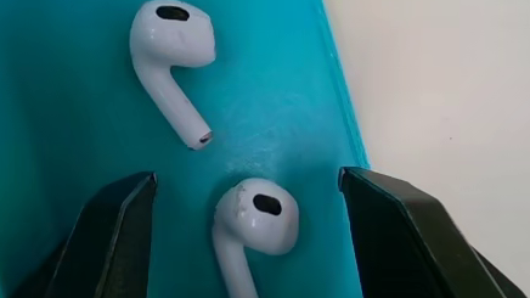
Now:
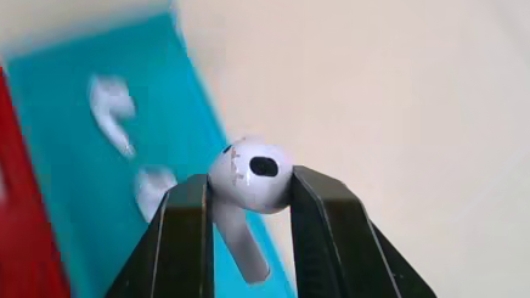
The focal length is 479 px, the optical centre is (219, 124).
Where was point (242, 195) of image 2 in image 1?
moved
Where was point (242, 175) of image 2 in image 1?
moved
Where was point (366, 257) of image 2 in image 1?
on the gripper
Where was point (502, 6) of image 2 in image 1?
out of view
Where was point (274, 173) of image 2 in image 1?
on the gripper
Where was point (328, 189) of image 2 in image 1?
on the gripper
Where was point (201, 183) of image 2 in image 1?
on the gripper
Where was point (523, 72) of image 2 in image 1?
out of view
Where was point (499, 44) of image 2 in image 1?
out of view
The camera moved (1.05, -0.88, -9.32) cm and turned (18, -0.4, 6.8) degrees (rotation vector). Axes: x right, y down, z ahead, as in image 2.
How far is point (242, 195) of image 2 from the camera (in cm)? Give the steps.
Same point in image 1: it moved, so can't triangulate
Estimated depth ≈ 9.5 cm
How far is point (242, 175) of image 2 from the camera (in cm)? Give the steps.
Same point in image 1: it moved, so can't triangulate
Estimated depth ≈ 9.5 cm
